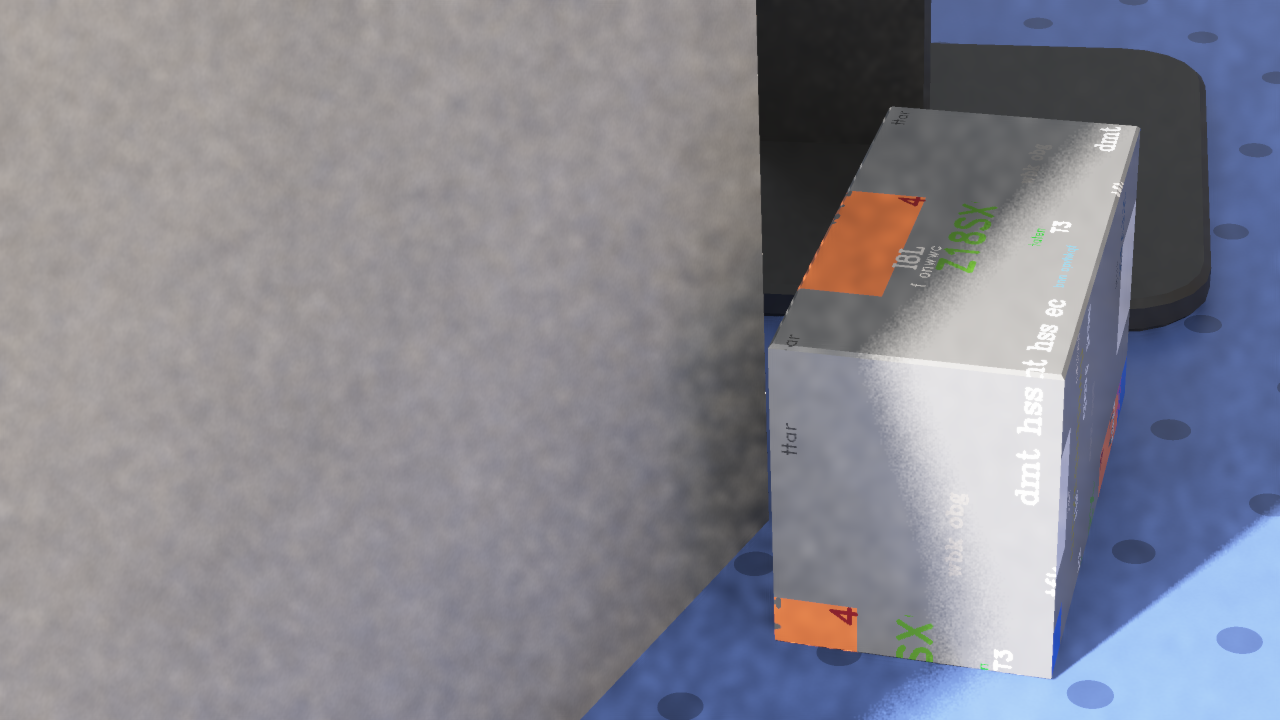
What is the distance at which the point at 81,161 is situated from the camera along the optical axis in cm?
35.3

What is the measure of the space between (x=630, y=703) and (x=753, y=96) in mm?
132

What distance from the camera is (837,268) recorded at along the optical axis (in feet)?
1.759

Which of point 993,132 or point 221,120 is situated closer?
point 221,120

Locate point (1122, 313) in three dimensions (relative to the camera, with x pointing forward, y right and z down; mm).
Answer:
(599, 116, -11)

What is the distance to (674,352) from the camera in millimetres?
527

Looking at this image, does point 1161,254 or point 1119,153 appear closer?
point 1119,153

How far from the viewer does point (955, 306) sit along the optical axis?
1.704ft

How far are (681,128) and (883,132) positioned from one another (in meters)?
0.101

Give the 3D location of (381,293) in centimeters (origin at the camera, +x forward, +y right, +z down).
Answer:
(42.6, -4.4, -1.1)

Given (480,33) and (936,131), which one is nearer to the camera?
(480,33)

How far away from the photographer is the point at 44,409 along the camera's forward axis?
0.358 meters

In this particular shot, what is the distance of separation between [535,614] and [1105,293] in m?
0.151

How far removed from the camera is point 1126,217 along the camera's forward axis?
582 mm

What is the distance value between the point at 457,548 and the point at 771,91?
0.993ft

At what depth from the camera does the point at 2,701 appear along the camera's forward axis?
0.365 m

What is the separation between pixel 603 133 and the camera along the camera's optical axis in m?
0.480
